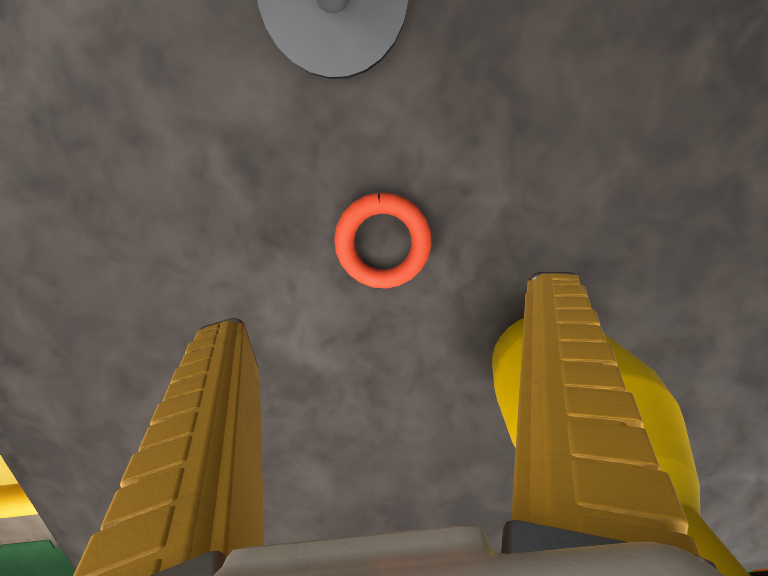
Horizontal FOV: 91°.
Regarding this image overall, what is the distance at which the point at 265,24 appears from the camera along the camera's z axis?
0.251 meters

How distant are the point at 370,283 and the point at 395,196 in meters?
0.072

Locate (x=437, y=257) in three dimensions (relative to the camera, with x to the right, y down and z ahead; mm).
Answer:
(44, -25, 312)

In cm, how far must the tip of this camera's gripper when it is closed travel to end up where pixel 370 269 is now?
14.2

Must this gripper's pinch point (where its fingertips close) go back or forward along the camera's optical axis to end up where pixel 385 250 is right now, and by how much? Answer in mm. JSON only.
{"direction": "forward", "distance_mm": 143}

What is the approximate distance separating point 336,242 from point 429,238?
0.073 metres

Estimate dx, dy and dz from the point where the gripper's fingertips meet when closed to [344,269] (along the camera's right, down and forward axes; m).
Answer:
(-0.034, -0.032, 0.149)

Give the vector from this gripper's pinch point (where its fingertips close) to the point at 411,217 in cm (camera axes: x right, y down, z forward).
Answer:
(2.0, -7.0, 11.8)

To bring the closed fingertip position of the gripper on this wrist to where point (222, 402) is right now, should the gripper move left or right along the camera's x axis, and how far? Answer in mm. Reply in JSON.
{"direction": "left", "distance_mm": 46}

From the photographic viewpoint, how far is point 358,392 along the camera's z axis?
359mm

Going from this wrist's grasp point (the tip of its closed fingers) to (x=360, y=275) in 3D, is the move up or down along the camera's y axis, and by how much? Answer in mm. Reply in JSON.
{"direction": "up", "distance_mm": 26}

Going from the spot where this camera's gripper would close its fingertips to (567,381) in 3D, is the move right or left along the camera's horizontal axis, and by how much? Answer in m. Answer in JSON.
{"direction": "right", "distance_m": 0.040}

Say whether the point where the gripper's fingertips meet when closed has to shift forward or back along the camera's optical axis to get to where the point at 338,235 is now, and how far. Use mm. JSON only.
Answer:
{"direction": "forward", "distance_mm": 126}

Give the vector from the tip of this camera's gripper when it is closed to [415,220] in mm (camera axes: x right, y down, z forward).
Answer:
(23, -68, 119)

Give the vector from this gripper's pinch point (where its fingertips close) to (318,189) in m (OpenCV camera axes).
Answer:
(-0.052, -0.094, 0.127)

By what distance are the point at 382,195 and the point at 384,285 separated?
2.81 inches

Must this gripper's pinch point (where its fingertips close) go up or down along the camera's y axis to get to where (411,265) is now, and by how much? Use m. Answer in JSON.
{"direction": "up", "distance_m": 0.034}

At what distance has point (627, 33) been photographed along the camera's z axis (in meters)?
0.256

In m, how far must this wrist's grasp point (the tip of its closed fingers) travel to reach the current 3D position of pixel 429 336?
0.176

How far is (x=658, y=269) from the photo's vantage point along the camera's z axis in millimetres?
312
